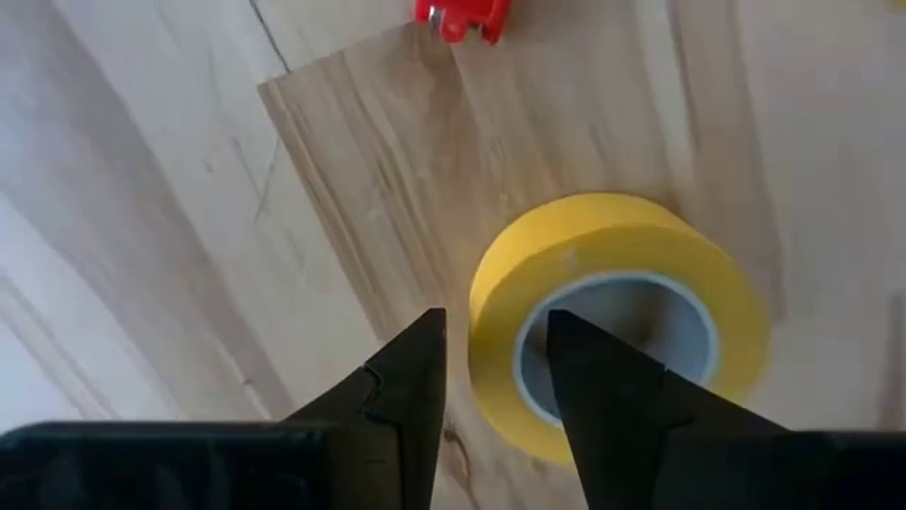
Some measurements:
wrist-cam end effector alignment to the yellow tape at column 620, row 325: Right by 3.0 centimetres, up by 0.2 centimetres
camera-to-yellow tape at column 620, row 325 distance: 11.2 centimetres
